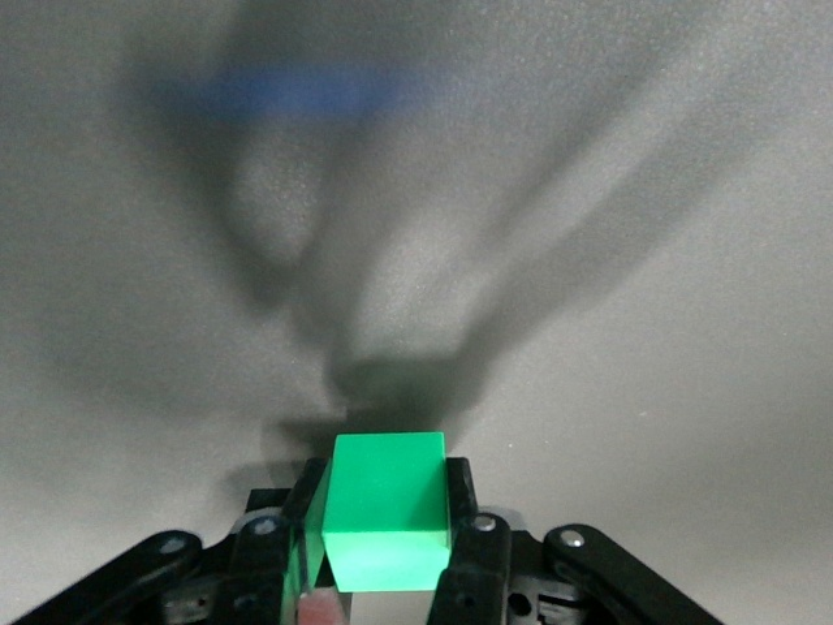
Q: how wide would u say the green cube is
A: around 3.2 cm
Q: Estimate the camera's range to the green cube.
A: around 13.3 cm
